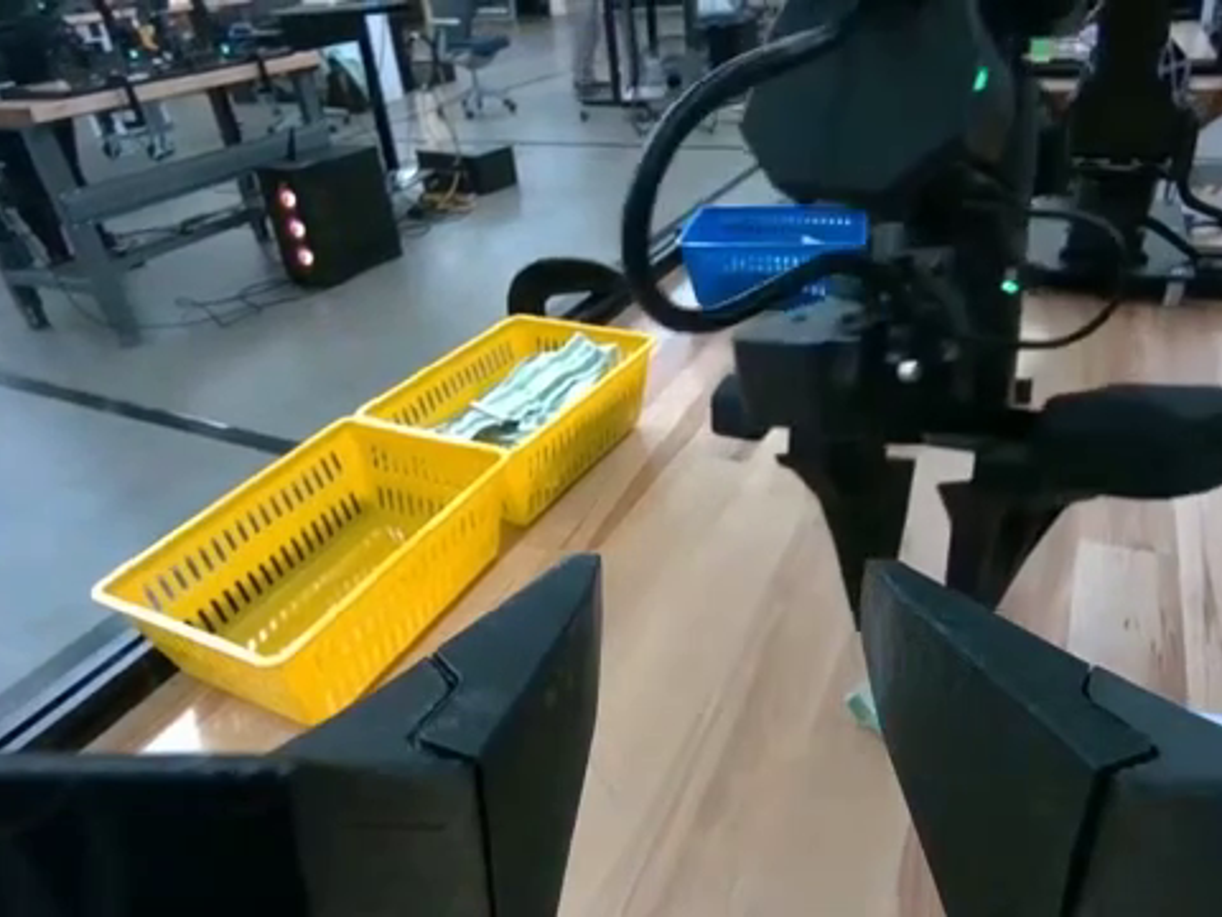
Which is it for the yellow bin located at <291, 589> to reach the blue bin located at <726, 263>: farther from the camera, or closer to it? farther
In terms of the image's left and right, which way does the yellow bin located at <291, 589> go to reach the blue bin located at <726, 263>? right
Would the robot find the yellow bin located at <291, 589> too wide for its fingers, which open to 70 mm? yes
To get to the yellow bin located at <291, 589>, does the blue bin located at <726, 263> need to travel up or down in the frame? down
